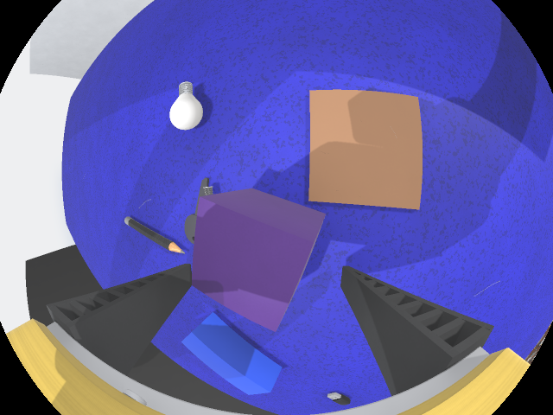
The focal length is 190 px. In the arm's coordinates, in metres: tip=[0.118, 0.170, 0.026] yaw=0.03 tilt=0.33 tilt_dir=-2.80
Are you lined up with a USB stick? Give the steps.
USB stick: at (340, 399)
Going straight down, the gripper lands at: (277, 262)
Error right in the picture ≈ 0.081 m
Error up in the picture ≈ -0.183 m
Picture right, in the arm's axes = (cos(yaw), sin(yaw)) = (cos(0.03), sin(0.03)) = (1.000, 0.030)
Picture up, in the arm's axes = (-sin(yaw), cos(yaw)) = (-0.030, 1.000)
Move = error right × picture right + error up × picture up = 0.081 × (1.000, 0.030) + (-0.183) × (-0.030, 1.000) = (0.086, -0.181) m
Goal = tip + move = (0.118, 0.170) + (0.086, -0.181) = (0.204, -0.011) m
Distance to move = √(0.086² + (-0.181)²) = 0.200 m
Lined up (within 0.02 m)? 0.200 ≥ 0.02, so no
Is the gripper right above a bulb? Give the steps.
Bulb: at (186, 108)
Going straight down, the gripper lands at: (277, 262)
Error right in the picture ≈ -0.060 m
Error up in the picture ≈ 0.112 m
Picture right, in the arm's axes = (cos(yaw), sin(yaw)) = (cos(0.03), sin(0.03)) = (1.000, 0.030)
Picture up, in the arm's axes = (-sin(yaw), cos(yaw)) = (-0.030, 1.000)
Move = error right × picture right + error up × picture up = -0.060 × (1.000, 0.030) + 0.112 × (-0.030, 1.000) = (-0.063, 0.110) m
Goal = tip + move = (0.118, 0.170) + (-0.063, 0.110) = (0.055, 0.280) m
Distance to move = √((-0.063)² + 0.110²) = 0.127 m
Lined up (within 0.02 m)? 0.127 ≥ 0.02, so no
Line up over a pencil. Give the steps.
Pencil: at (153, 235)
Going straight down, the gripper lands at: (277, 262)
Error right in the picture ≈ -0.135 m
Error up in the picture ≈ 0.004 m
Picture right, in the arm's axes = (cos(yaw), sin(yaw)) = (cos(0.03), sin(0.03)) = (1.000, 0.030)
Picture up, in the arm's axes = (-sin(yaw), cos(yaw)) = (-0.030, 1.000)
Move = error right × picture right + error up × picture up = -0.135 × (1.000, 0.030) + 0.004 × (-0.030, 1.000) = (-0.135, 0.000) m
Goal = tip + move = (0.118, 0.170) + (-0.135, 0.000) = (-0.017, 0.170) m
Distance to move = √((-0.135)² + 0.000²) = 0.135 m
Lined up to begin with (within 0.02 m)? 0.135 ≥ 0.02, so no
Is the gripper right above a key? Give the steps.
Key: at (192, 217)
Going straight down, the gripper lands at: (277, 262)
Error right in the picture ≈ -0.074 m
Error up in the picture ≈ 0.027 m
Picture right, in the arm's axes = (cos(yaw), sin(yaw)) = (cos(0.03), sin(0.03)) = (1.000, 0.030)
Picture up, in the arm's axes = (-sin(yaw), cos(yaw)) = (-0.030, 1.000)
Move = error right × picture right + error up × picture up = -0.074 × (1.000, 0.030) + 0.027 × (-0.030, 1.000) = (-0.075, 0.025) m
Goal = tip + move = (0.118, 0.170) + (-0.075, 0.025) = (0.043, 0.195) m
Distance to move = √((-0.075)² + 0.025²) = 0.079 m
Lined up (within 0.02 m)? 0.079 ≥ 0.02, so no
